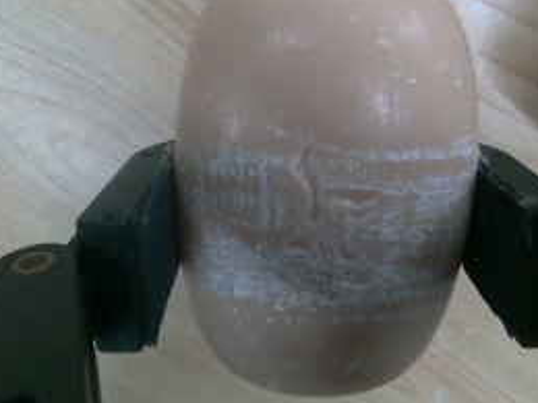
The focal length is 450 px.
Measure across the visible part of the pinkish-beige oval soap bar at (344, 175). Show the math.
Physical size ≈ 5.0 cm
Edges: (176, 175), (472, 175)
Size in the image = 472 - 176 = 296 px
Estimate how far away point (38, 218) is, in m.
0.138
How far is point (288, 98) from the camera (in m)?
0.063
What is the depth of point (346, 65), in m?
0.062
